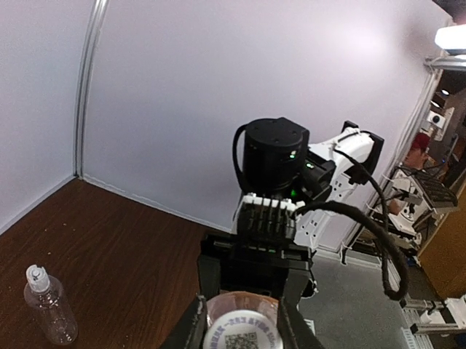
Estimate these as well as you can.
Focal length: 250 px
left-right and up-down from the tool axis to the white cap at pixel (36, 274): Left by 27.8 centimetres and down by 12.6 centimetres
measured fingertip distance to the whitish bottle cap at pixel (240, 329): 1.2 centimetres
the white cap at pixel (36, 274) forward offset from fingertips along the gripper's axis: 9.9 centimetres
